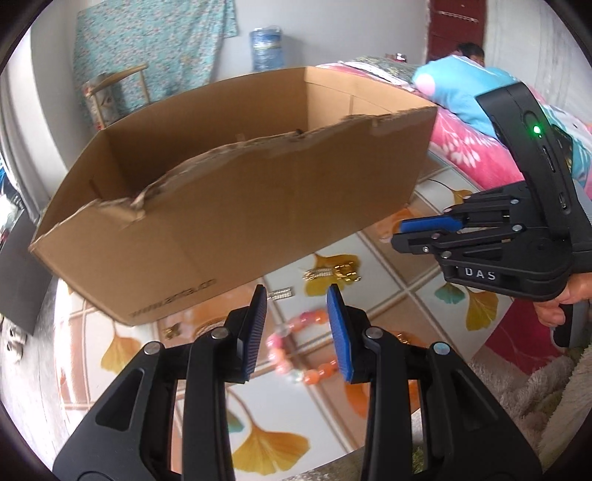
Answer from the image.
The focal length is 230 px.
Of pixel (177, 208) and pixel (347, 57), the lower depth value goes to pixel (177, 208).
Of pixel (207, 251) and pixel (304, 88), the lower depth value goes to pixel (207, 251).
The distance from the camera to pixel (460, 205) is 16 cm.
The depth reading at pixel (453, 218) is 16 cm.
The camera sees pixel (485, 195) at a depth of 15 cm.
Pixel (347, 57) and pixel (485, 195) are 238 cm apart.
